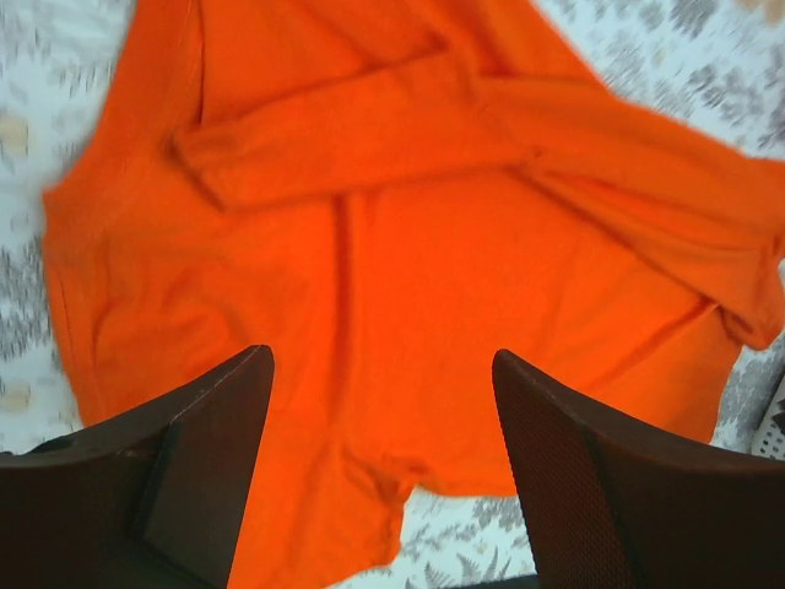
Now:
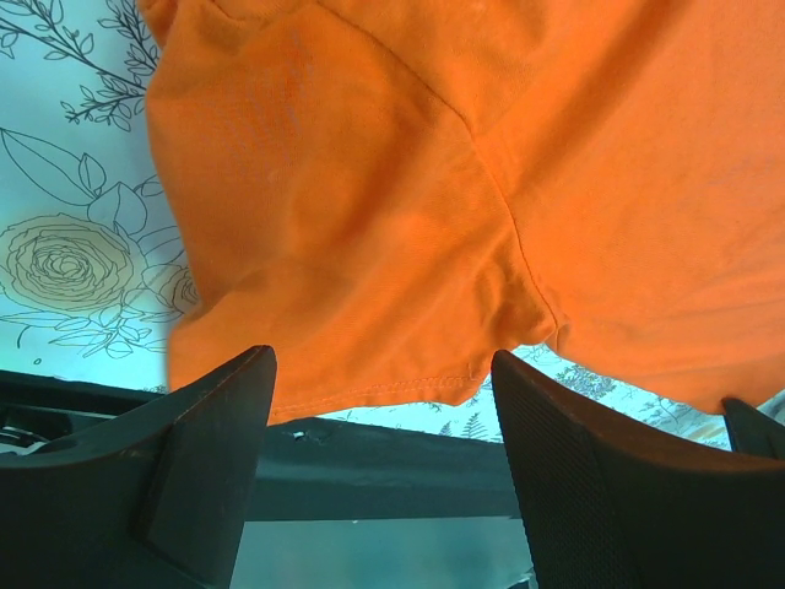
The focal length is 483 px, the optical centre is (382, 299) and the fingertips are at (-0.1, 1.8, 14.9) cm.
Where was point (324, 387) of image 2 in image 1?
[278, 584]
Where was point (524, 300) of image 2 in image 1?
[381, 476]
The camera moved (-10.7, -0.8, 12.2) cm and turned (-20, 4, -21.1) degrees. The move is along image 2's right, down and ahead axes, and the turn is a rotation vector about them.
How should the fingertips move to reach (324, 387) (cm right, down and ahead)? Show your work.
Match in image 1: (278, 584)
Lens distortion: small
Corrected for the turn = (278, 584) rotated by (20, -4, 21.1) degrees = (198, 341)
Parallax in x = 198 - 324 = -126 px
Pixels from centre = 198 - 382 = -184 px
Depth = (focal length · move right - pixels from centre · move ahead) / parallax = (483 · (-10.7) - (-184) · 12.2) / (-126) = (-5168.1 - (-2244.8)) / (-126) = -2923.3 / (-126) = 23.2 cm
Right of the camera = (x - centre x) · depth / focal length = (324 - 382) · 23.2 / 483 = -2.8 cm
Down from the camera = (y - centre y) · depth / focal length = (387 - 299) · 23.2 / 483 = 4.2 cm
From the fingertips = (right, down, depth) - fingertips = (-2.8, 4.2, 23.2) - (-0.1, 1.8, 14.9) = (-2.7, 2.4, 8.3) cm
Between the fingers? no
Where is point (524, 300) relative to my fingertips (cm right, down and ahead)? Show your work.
Match in image 1: (381, 476)
Lens distortion: small
Corrected for the turn = (381, 476) rotated by (20, -4, 21.1) degrees = (318, 287)
Parallax in x = 318 - 524 = -206 px
Pixels from centre = 318 - 382 = -64 px
Depth = (focal length · move right - pixels from centre · move ahead) / parallax = (483 · (-10.7) - (-64) · 12.2) / (-206) = (-5168.1 - (-780.8)) / (-206) = -4387.3 / (-206) = 21.3 cm
Right of the camera = (x - centre x) · depth / focal length = (524 - 382) · 21.3 / 483 = 6.3 cm
Down from the camera = (y - centre y) · depth / focal length = (300 - 299) · 21.3 / 483 = 0.0 cm
From the fingertips = (right, down, depth) - fingertips = (6.3, 0.0, 21.3) - (-0.1, 1.8, 14.9) = (6.4, -1.8, 6.4) cm
Between the fingers? no
